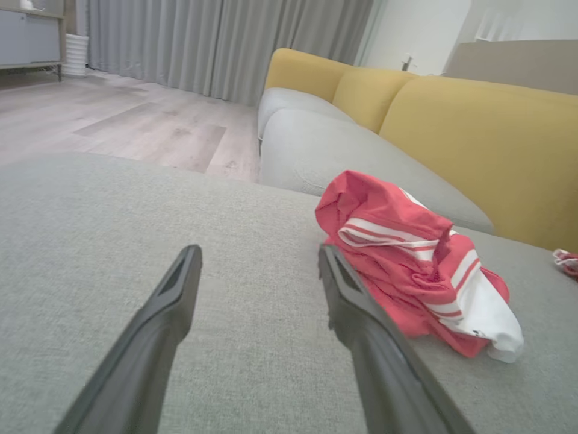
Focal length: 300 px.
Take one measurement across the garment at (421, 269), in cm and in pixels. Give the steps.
True span: about 21.1 cm
Edges: (339, 174), (501, 360)
Span in pixels = sqrt((501 - 339)^2 + (360 - 174)^2) = 247 px
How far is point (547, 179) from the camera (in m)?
0.671
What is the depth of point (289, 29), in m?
3.229
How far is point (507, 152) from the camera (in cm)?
79.2
